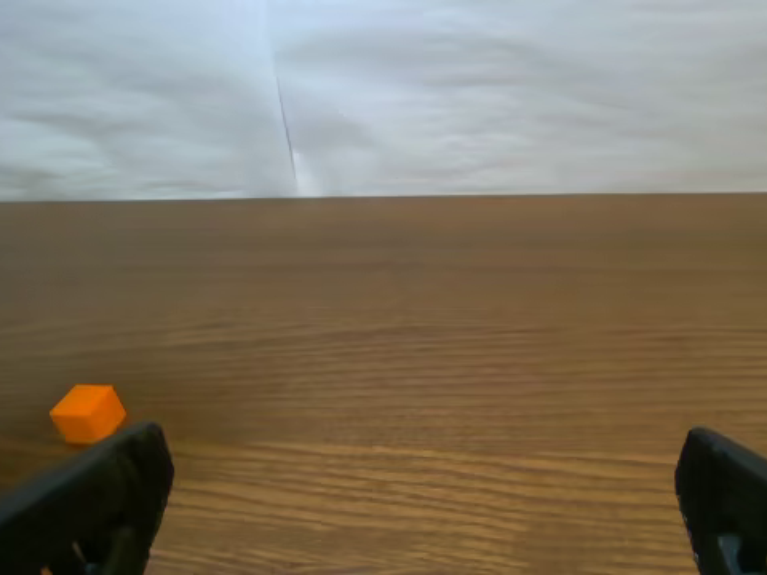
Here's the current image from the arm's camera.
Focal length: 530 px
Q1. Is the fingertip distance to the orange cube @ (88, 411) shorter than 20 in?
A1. yep

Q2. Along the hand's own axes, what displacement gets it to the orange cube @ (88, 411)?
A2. left 8.2 in, down 5.6 in and forward 6.8 in

